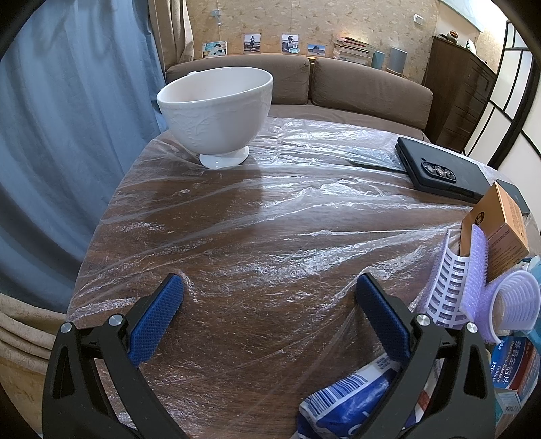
What's the as-the-crow-flies distance from the spot at [440, 169] to the spot at [237, 216]? Answer in centimeters. Return JSON. Answer: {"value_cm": 19.6}
What's the camera's distance to the spot at pixel [397, 97]? Answer in centimeters. Return JSON. Answer: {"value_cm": 102.5}
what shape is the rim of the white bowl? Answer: round
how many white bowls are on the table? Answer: just one
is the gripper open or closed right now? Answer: it's open
